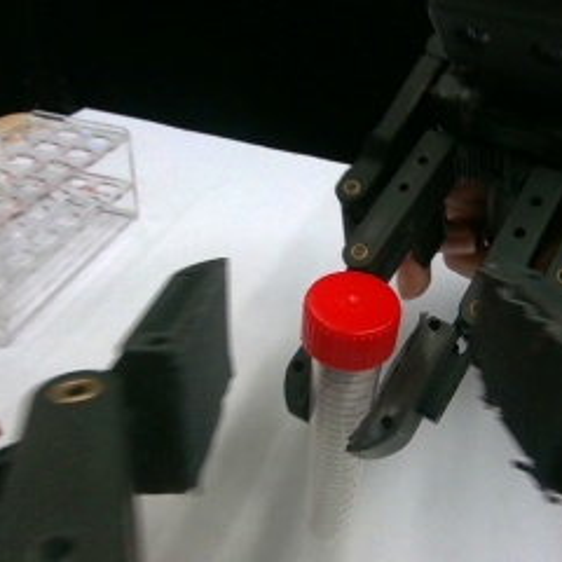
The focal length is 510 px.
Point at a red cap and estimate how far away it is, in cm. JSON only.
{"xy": [350, 303], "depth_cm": 10.8}
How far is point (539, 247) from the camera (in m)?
0.14
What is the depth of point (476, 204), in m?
0.19
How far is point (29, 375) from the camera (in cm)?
27.5
